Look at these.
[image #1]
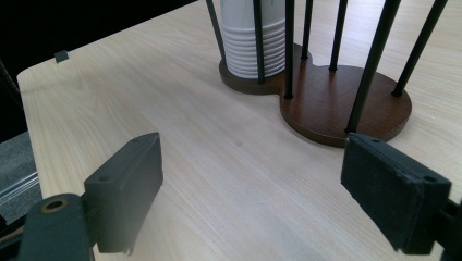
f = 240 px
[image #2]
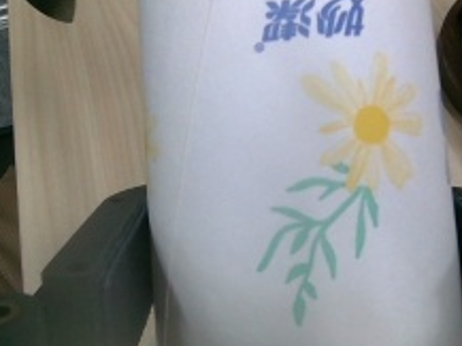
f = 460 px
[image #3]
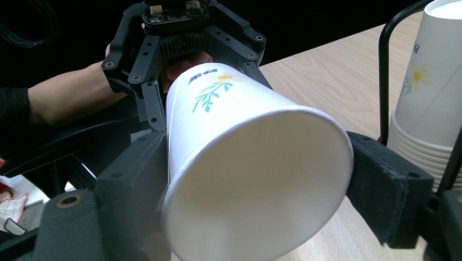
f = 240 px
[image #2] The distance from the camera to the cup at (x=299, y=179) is 0.059 m.
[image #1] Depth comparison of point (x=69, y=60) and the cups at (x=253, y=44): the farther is point (x=69, y=60).
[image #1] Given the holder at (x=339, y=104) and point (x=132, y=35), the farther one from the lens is point (x=132, y=35).
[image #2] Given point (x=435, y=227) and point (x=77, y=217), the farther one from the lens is point (x=77, y=217).
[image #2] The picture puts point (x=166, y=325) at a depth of 0.071 m.
